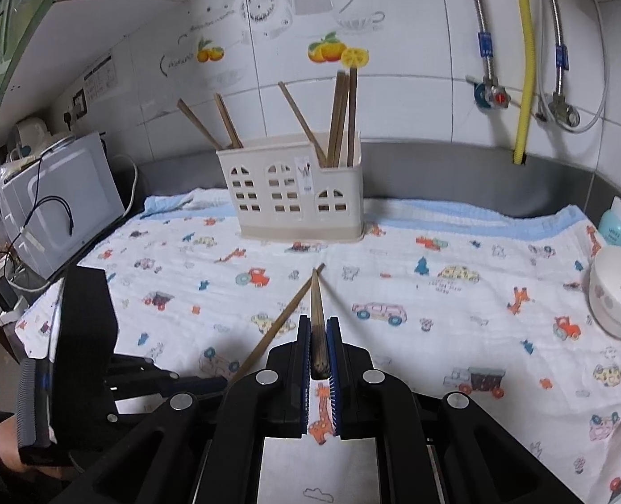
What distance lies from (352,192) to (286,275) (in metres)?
0.13

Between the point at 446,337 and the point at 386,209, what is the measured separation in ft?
0.84

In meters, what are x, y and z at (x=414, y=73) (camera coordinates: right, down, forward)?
(0.162, -0.282, 0.343)

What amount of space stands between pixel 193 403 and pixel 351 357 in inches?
2.26

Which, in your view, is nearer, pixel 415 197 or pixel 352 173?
pixel 352 173

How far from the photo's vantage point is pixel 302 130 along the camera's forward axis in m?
0.46

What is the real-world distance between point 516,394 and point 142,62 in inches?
32.91

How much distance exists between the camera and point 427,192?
426 millimetres

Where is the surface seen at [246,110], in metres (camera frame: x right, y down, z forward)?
(-0.122, -0.267, 0.459)

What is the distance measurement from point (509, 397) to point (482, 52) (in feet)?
1.43

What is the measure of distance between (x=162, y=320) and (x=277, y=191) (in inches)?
8.80

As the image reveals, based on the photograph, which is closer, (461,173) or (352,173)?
(352,173)

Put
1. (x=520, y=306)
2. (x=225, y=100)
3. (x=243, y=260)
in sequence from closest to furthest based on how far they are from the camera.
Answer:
(x=520, y=306) < (x=243, y=260) < (x=225, y=100)

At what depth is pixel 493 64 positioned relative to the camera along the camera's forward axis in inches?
10.33

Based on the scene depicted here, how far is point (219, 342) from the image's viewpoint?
259 mm

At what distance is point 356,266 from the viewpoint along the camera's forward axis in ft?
1.09

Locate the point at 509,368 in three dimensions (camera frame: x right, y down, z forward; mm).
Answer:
(177, 104, 181)

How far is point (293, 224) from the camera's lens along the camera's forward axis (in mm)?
384

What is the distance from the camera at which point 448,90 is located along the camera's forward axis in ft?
1.11

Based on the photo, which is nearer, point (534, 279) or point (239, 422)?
point (239, 422)

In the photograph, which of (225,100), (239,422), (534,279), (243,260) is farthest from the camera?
(225,100)

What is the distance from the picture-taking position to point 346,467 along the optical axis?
0.486 ft

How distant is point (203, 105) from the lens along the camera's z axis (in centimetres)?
47.2
